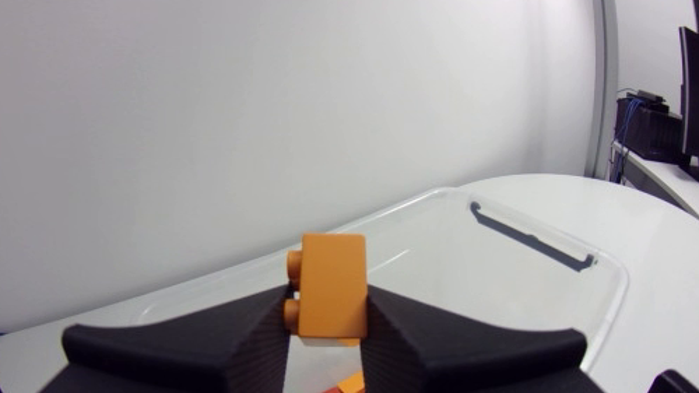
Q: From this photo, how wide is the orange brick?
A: 2.1 cm.
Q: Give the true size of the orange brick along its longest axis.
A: 3.2 cm.
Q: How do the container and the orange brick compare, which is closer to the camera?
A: The orange brick.
